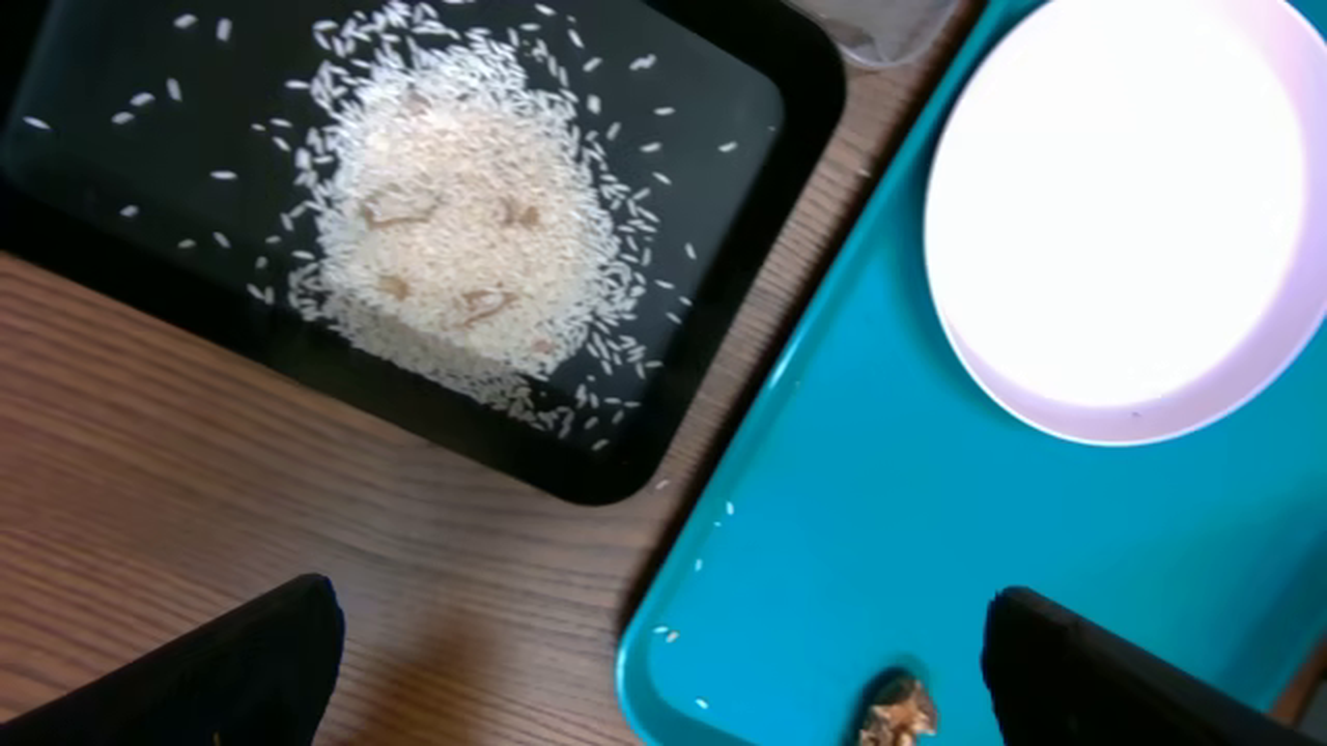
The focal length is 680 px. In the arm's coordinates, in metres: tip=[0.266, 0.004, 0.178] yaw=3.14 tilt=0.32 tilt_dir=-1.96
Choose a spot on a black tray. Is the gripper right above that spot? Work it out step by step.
Black tray: pixel (104, 255)
Going straight down, the gripper lands at: (608, 383)
Offset right in the image ~ -0.184 m
Offset up in the image ~ 0.051 m
Image right, in the arm's axes = (cos(yaw), sin(yaw)) = (cos(3.14), sin(3.14)) = (-1.000, 0.002)
Image up, in the arm's axes = (-sin(yaw), cos(yaw)) = (-0.002, -1.000)
Move = offset right * image right + offset up * image up = -0.184 * (-1.000, 0.002) + 0.051 * (-0.002, -1.000) = (0.184, -0.051) m
Goal = tip + move = (0.266, 0.004) + (0.184, -0.051) = (0.450, -0.047) m
Length of the move = sqrt(0.184**2 + (-0.051)**2) = 0.191 m
Lined up (within 0.02 m)? 0.191 >= 0.02, so no
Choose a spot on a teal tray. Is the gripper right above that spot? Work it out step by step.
Teal tray: pixel (892, 504)
Going straight down, the gripper lands at: (608, 383)
Offset right in the image ~ 0.126 m
Offset up in the image ~ -0.057 m
Image right, in the arm's axes = (cos(yaw), sin(yaw)) = (cos(3.14), sin(3.14)) = (-1.000, 0.002)
Image up, in the arm's axes = (-sin(yaw), cos(yaw)) = (-0.002, -1.000)
Move = offset right * image right + offset up * image up = 0.126 * (-1.000, 0.002) + (-0.057) * (-0.002, -1.000) = (-0.126, 0.057) m
Goal = tip + move = (0.266, 0.004) + (-0.126, 0.057) = (0.140, 0.061) m
Length of the move = sqrt((-0.126)**2 + 0.057**2) = 0.138 m
Lined up (within 0.02 m)? 0.138 >= 0.02, so no
